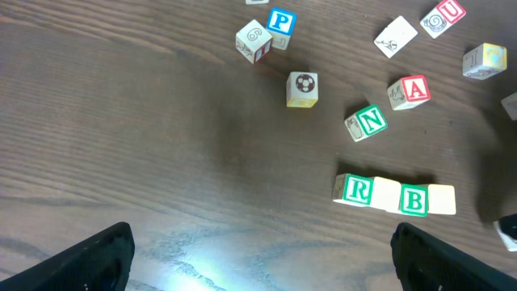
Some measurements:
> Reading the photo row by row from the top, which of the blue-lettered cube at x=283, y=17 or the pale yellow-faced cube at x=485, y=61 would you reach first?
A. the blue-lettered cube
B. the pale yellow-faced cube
A.
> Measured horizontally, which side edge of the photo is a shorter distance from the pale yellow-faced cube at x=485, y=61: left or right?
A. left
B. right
B.
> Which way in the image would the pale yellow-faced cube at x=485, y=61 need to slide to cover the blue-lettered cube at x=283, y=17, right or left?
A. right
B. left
B.
